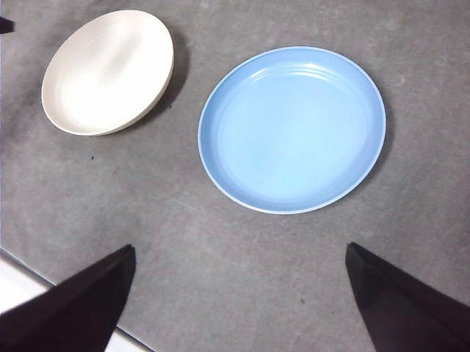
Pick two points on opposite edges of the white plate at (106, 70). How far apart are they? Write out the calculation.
Real size ≈ 19.7 cm
Opposite edges: (51, 121), (166, 28)
Size in the image = √((166 - 51)² + (121 - 28)²) = 148 px
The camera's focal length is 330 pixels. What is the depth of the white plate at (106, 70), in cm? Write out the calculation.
Depth = focal length × real size / size in the image = 330 × 19.7 / 148 = 43.9 cm
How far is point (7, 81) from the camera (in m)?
0.537
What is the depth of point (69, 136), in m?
0.463
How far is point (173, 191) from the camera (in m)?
0.391
